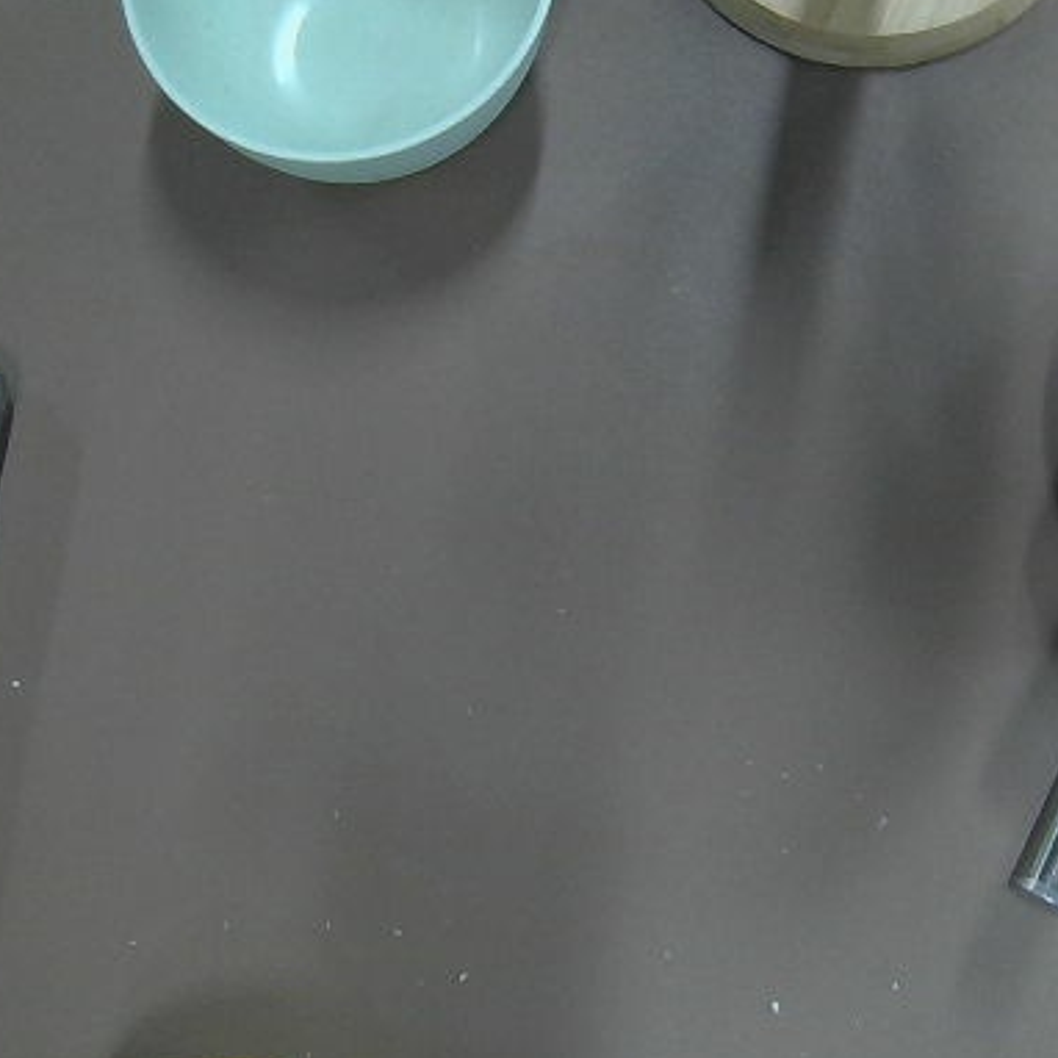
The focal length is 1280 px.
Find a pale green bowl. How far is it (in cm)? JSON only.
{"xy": [347, 62], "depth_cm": 43.7}
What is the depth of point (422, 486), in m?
0.42
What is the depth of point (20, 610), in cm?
42.4
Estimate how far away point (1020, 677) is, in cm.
40.4
